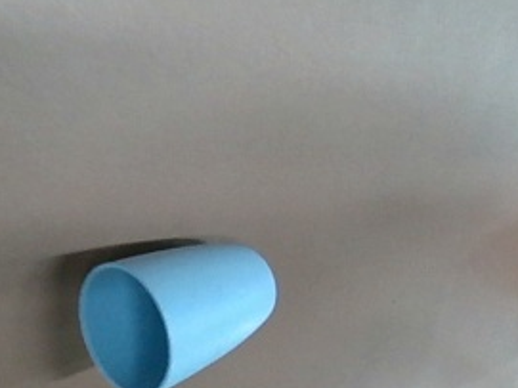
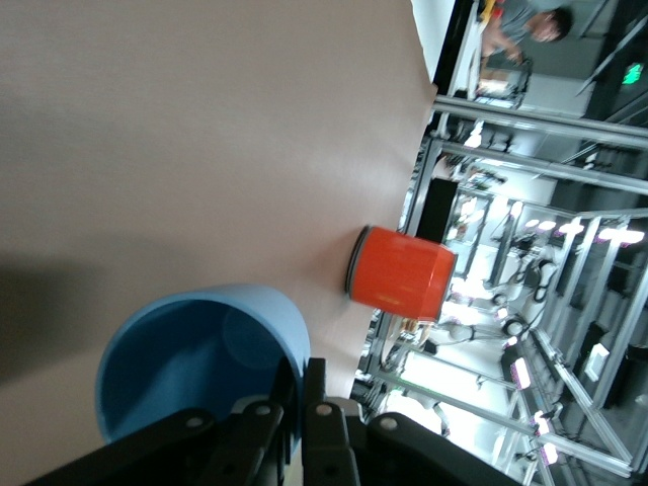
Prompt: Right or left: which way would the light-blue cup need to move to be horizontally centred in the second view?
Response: right

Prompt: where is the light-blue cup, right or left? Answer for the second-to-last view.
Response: left

